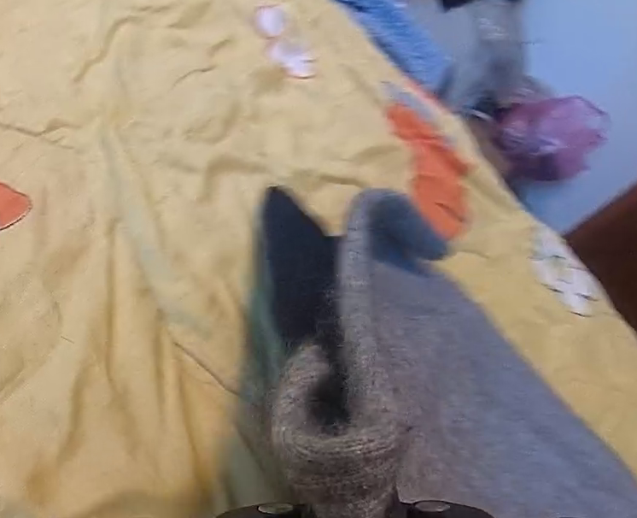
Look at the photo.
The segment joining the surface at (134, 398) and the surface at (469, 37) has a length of 1627 mm.
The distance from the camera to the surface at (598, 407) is 466 mm.
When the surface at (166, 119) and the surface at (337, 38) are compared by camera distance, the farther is the surface at (337, 38).
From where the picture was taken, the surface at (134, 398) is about 201 mm away.
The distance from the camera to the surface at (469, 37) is 1620 mm.
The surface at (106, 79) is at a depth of 284 mm.
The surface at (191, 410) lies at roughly 215 mm from the camera.
